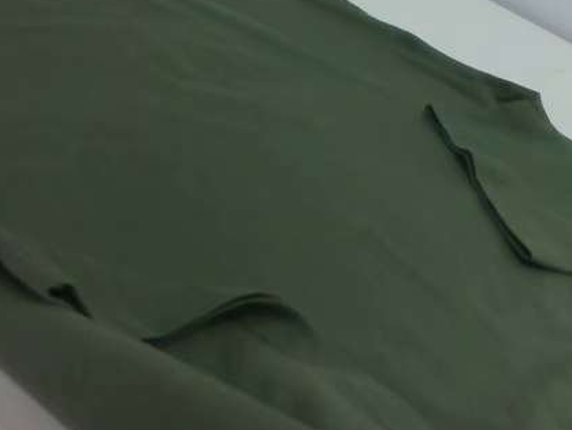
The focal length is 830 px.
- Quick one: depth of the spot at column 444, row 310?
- Approximately 14.4 inches
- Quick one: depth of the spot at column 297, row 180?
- Approximately 16.8 inches
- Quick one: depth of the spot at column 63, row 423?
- Approximately 9.8 inches
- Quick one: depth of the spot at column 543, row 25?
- Approximately 36.6 inches
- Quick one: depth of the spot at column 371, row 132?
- Approximately 20.1 inches
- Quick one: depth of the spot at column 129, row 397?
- Approximately 10.1 inches
